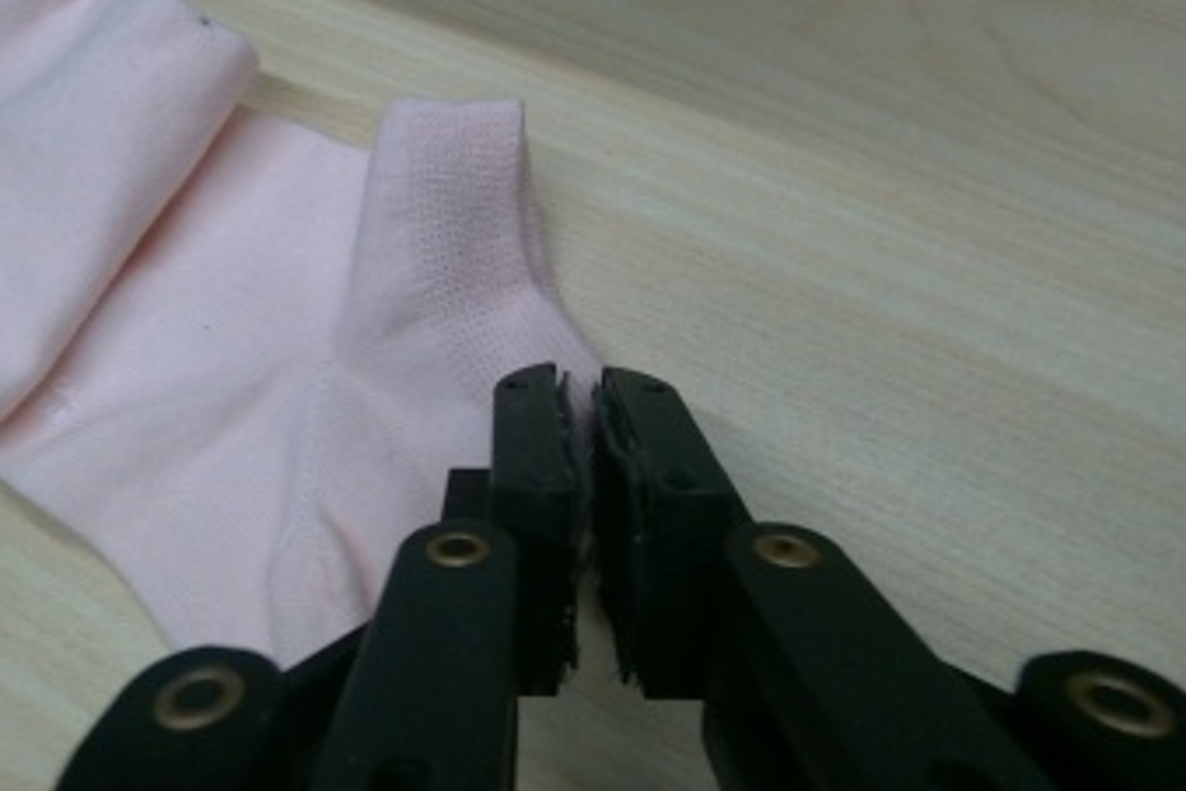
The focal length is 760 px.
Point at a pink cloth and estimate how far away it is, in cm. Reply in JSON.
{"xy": [197, 309], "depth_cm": 11.6}
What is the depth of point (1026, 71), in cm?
13.5
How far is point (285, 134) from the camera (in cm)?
14.4
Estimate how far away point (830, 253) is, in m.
0.125
